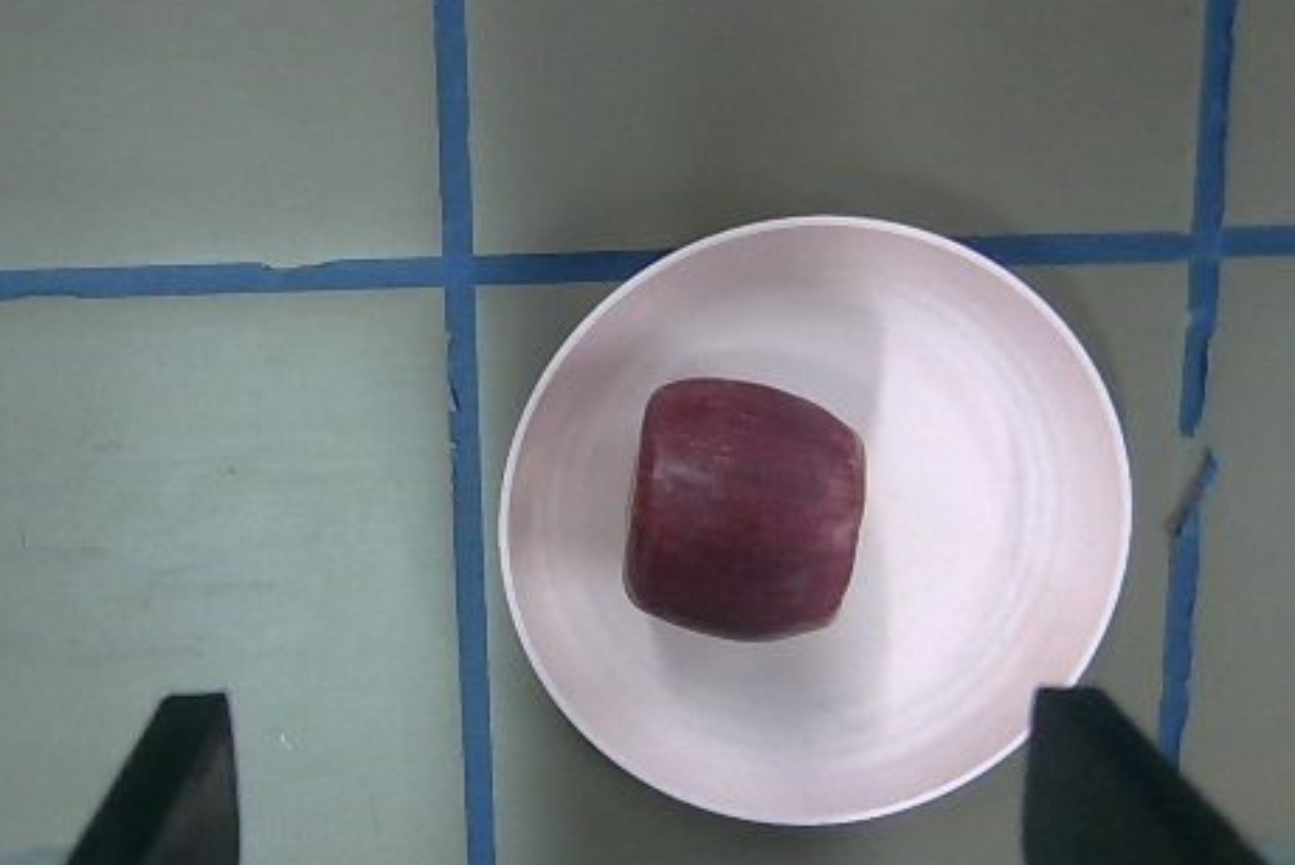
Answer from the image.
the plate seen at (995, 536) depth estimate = 43.8 centimeters.
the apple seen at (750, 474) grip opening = 6.2 centimeters.
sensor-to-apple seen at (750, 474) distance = 35.9 centimeters.
